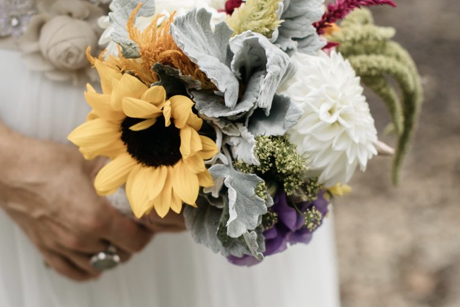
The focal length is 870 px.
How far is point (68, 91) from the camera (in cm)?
71.7
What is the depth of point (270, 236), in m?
0.585
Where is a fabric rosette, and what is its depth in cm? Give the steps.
Location: (62, 40)
Endpoints: (43, 73), (82, 0)
Apparent span = sqrt((82 - 43)^2 + (73 - 0)^2) = 83 px
True span ≈ 6.5 cm
Distance from the camera = focal length * true span / apparent span = 870 * 6.5 / 83 = 68.1 cm
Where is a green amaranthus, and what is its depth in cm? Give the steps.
Location: (376, 71)
Endpoints: (354, 10), (397, 181)
Apparent span = sqrt((397 - 354)^2 + (181 - 10)^2) = 176 px
True span ≈ 14.1 cm
Distance from the camera = focal length * true span / apparent span = 870 * 14.1 / 176 = 69.7 cm
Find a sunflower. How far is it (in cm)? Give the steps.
Location: (144, 143)
Endpoints: (94, 61), (194, 205)
Apparent span = sqrt((194 - 94)^2 + (205 - 61)^2) = 175 px
True span ≈ 11.3 cm
Distance from the camera = focal length * true span / apparent span = 870 * 11.3 / 175 = 56.2 cm
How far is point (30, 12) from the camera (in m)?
0.702
